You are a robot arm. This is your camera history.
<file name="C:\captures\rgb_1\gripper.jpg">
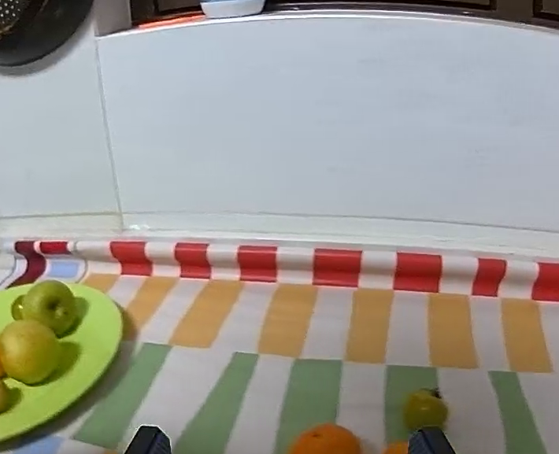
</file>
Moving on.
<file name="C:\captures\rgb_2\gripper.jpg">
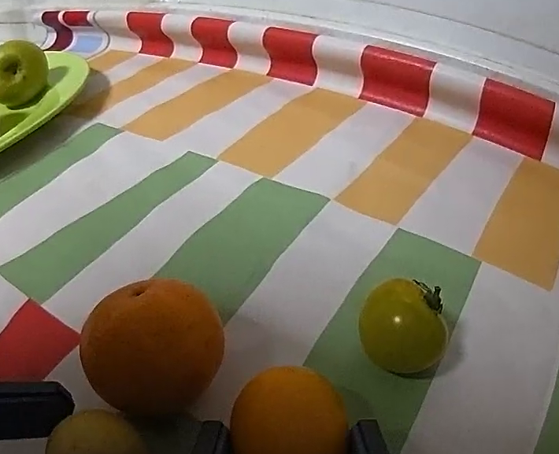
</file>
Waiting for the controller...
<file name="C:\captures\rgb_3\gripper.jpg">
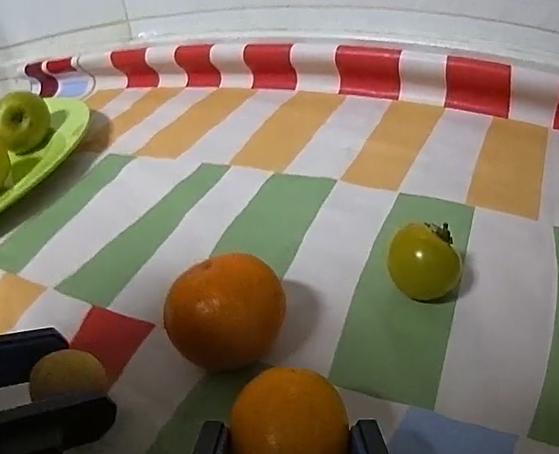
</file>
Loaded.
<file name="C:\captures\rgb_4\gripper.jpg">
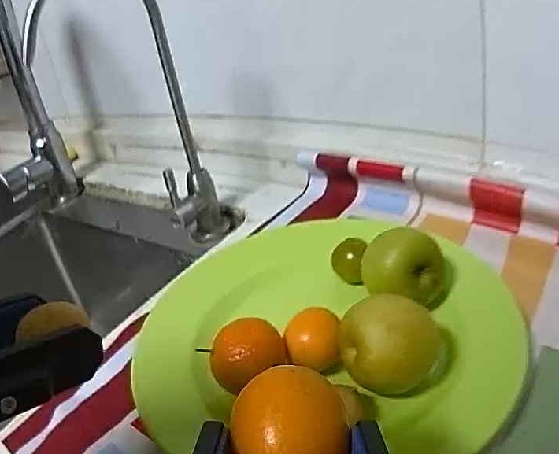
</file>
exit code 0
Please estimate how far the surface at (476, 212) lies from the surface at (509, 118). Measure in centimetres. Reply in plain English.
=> Close to 7.9 centimetres.
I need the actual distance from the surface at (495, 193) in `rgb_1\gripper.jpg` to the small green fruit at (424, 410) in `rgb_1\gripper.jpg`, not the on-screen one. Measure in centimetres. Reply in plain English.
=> Looks like 22.9 centimetres.
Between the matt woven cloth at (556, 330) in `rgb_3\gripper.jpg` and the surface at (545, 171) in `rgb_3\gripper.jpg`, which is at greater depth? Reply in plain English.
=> The surface at (545, 171) in `rgb_3\gripper.jpg` sits farther back.
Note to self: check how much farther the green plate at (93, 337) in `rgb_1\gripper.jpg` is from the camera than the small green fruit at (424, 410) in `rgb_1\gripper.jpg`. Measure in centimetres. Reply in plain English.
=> 10.2 centimetres, approximately.
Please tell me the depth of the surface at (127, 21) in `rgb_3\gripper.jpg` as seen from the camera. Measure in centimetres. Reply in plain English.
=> 40.8 centimetres, roughly.
